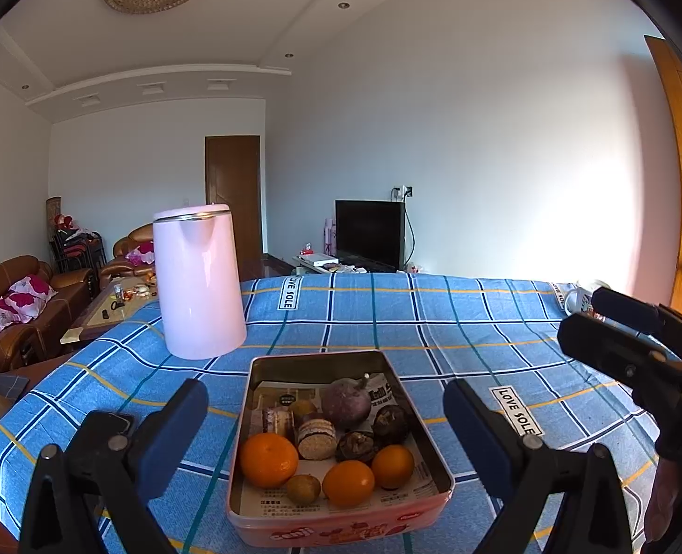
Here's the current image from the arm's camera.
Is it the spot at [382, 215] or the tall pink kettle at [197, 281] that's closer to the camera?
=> The tall pink kettle at [197, 281].
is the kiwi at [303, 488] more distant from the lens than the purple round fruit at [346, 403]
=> No.
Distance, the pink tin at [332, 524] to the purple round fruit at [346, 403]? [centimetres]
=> 12.1 cm.
